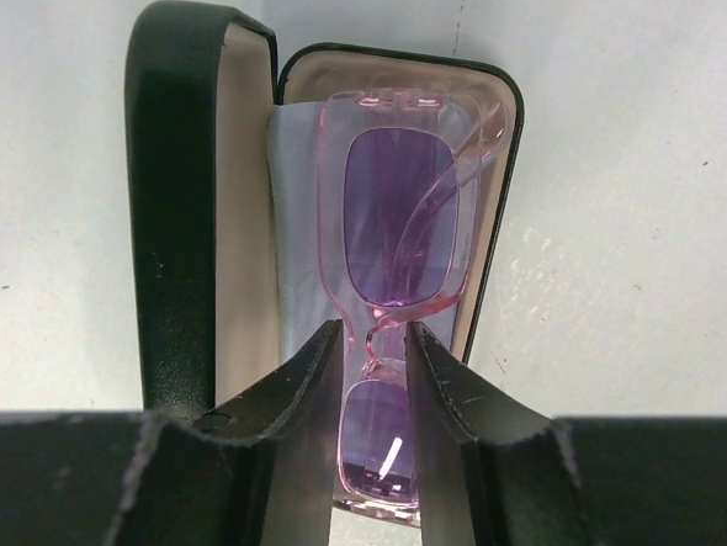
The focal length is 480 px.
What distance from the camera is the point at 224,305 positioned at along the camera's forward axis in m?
0.10

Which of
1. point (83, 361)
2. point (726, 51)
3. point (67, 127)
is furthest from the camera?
point (83, 361)

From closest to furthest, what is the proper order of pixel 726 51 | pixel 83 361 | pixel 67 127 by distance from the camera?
pixel 726 51
pixel 67 127
pixel 83 361

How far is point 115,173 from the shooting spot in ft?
0.54

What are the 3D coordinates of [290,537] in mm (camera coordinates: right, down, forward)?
(-11, 39, 70)

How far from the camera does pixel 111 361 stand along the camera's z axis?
0.633 feet

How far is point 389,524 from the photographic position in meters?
0.21

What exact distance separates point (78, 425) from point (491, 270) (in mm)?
145

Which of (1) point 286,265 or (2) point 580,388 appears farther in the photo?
(2) point 580,388

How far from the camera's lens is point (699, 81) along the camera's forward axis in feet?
0.45

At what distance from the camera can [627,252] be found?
0.16 m

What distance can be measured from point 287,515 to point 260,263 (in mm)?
79

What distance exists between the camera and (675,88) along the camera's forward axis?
0.456 ft

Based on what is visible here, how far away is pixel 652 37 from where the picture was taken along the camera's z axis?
13.5 centimetres

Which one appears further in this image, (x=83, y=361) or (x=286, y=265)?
(x=83, y=361)

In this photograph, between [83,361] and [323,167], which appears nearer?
[323,167]

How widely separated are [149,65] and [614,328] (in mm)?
163

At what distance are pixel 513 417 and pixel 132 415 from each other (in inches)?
2.30

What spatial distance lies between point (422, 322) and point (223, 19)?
4.17 inches

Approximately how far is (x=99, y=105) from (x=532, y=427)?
16.0cm

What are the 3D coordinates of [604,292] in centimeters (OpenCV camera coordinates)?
(8.4, 0.7, 16.4)

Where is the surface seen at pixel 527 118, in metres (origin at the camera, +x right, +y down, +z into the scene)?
(0.050, -0.047, 0.146)

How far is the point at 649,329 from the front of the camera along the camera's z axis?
0.17m
